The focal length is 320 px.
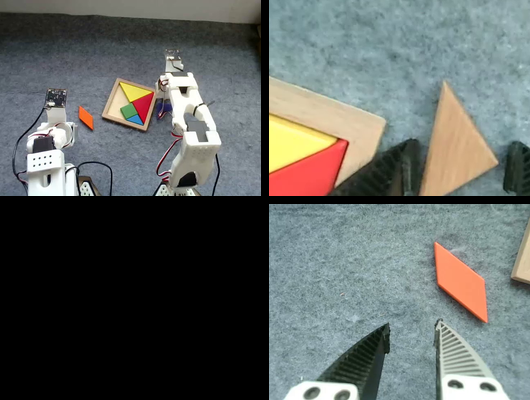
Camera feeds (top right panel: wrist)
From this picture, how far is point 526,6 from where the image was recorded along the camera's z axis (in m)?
0.105

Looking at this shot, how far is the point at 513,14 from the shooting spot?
10.6 centimetres

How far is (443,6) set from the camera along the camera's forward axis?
0.358ft

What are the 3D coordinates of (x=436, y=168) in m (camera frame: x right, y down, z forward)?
(0.013, 0.024, 0.111)

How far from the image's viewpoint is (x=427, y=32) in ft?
0.367

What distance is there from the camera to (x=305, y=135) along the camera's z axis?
0.116m

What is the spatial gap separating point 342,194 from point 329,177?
25mm

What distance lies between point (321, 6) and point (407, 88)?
0.135 ft

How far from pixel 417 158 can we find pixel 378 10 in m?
0.054

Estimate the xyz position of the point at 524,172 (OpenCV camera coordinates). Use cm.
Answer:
(3.9, 2.3, 9.8)

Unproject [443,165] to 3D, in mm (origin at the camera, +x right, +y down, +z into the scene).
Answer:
(15, 23, 111)

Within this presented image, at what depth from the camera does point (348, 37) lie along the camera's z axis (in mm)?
116

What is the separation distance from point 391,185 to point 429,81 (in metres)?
0.039

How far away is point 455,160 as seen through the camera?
11.0 centimetres

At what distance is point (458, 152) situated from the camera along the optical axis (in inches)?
4.33

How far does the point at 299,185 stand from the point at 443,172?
5.1 cm

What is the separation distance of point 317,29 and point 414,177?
0.203ft

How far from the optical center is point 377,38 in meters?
0.115
